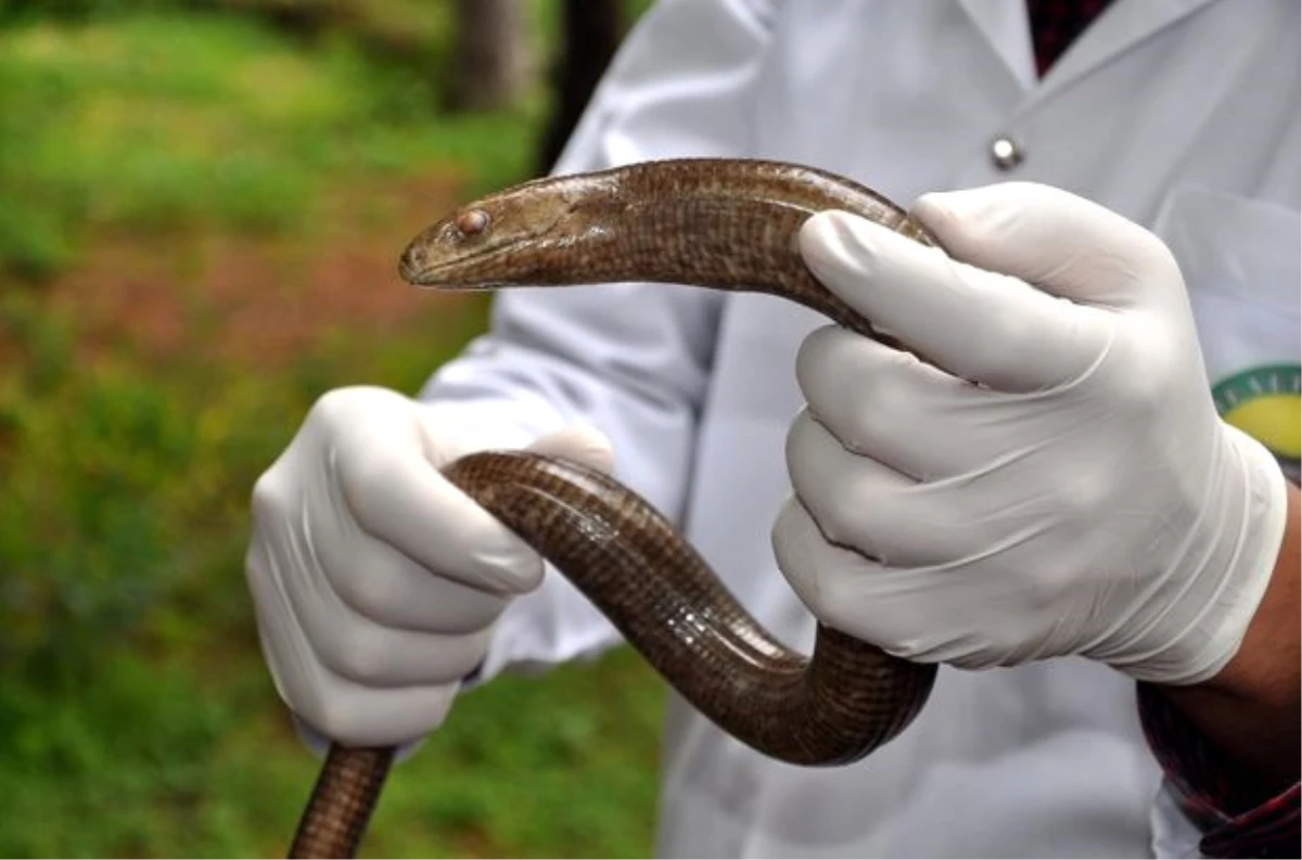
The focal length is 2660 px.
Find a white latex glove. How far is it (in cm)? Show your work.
Position in the image: (1023, 449)
Endpoints: (820, 215), (1218, 668)
Size in pixels = √((1218 − 820)² + (668 − 215)²) = 603 px
True size ≈ 15.5 cm
Depth = focal length × true size ÷ size in pixels = 2660 × 15.5 ÷ 603 = 68.4 cm
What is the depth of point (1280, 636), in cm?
71.3
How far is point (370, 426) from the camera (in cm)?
83.1
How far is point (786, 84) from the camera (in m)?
0.879
